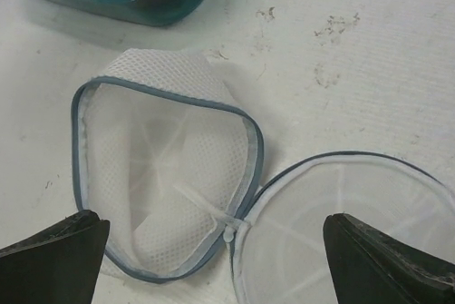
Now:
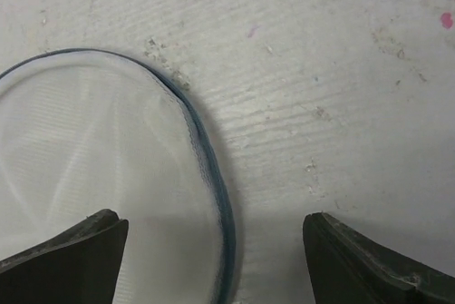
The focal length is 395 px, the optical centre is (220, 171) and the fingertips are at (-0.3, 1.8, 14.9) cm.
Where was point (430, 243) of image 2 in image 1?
out of view
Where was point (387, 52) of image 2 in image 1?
out of view
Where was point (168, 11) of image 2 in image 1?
out of view
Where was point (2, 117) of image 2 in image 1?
[347, 173]
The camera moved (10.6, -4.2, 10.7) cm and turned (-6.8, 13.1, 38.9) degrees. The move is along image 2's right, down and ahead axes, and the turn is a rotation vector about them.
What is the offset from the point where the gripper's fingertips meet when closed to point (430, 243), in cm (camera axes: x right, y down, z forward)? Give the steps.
In image 1: out of view, so can't triangulate
Depth ≈ 14.0 cm
Right of the camera = (x - centre x) * depth / focal length = (430 - 220) * 14.0 / 395 = 7.4 cm
Down from the camera = (y - centre y) * depth / focal length = (243 - 171) * 14.0 / 395 = 2.6 cm
Offset = (right, down, depth) - fingertips = (7.4, 2.6, 14.0) - (-0.3, 1.8, 14.9) = (7.7, 0.8, -0.9) cm
Between the fingers? no
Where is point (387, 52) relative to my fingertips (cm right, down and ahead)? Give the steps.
In image 1: out of view, so can't triangulate
Depth ≈ 14.1 cm
Right of the camera = (x - centre x) * depth / focal length = (387 - 220) * 14.1 / 395 = 6.0 cm
Down from the camera = (y - centre y) * depth / focal length = (52 - 171) * 14.1 / 395 = -4.2 cm
Offset = (right, down, depth) - fingertips = (6.0, -4.2, 14.1) - (-0.3, 1.8, 14.9) = (6.3, -6.0, -0.8) cm
Between the fingers? no
